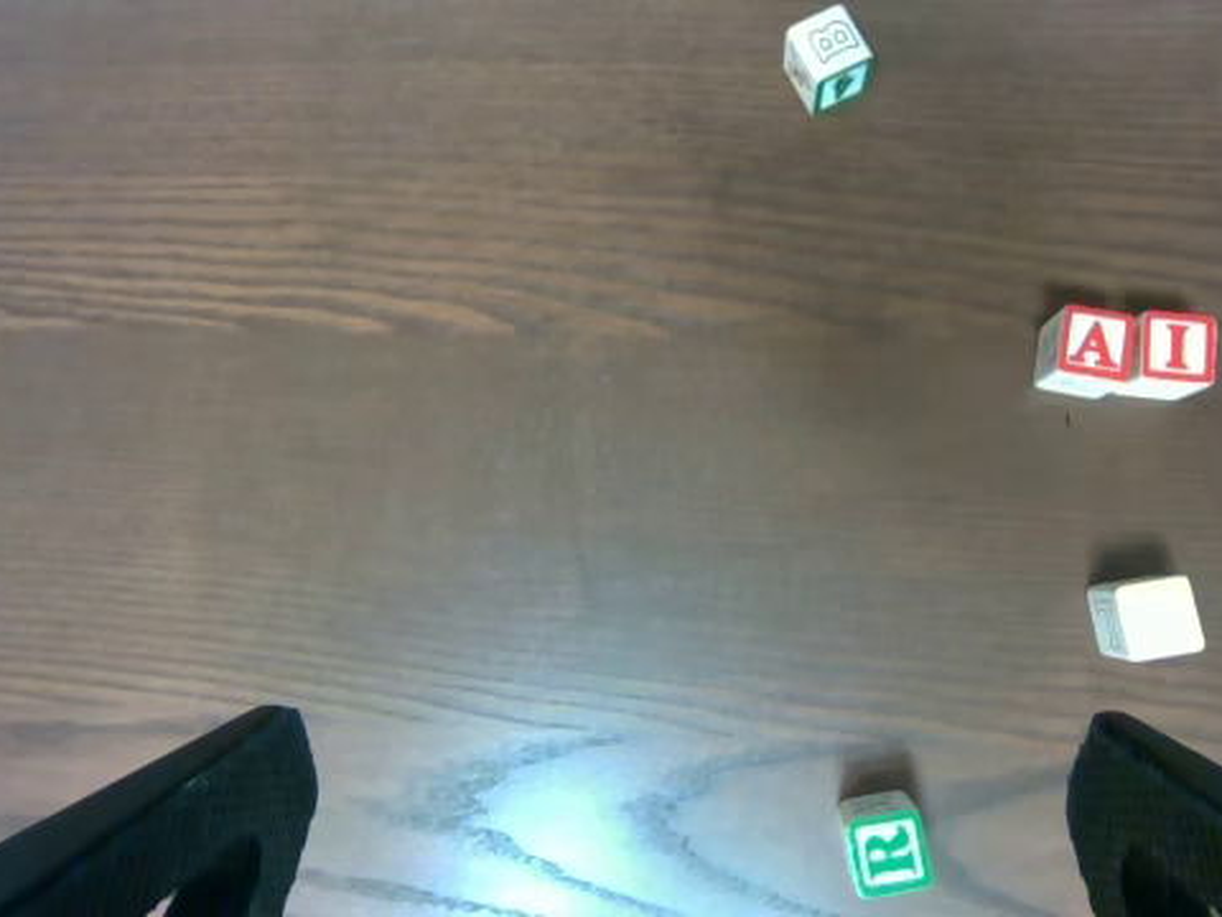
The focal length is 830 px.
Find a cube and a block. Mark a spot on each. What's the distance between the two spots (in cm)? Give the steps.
Cube: pixel (889, 857), depth ≈ 31.6 cm
Block: pixel (1144, 610), depth ≈ 32.8 cm
Gap across the image ≈ 14.0 cm
Depth gap = 32.8 - 31.6 = 1.2 cm
Total distance = √(gap across the image² + depth gap²) = √(14.0² + 1.2²) = 14.1 cm
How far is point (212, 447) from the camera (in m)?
0.394
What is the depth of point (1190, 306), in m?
0.375
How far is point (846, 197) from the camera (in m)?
0.393
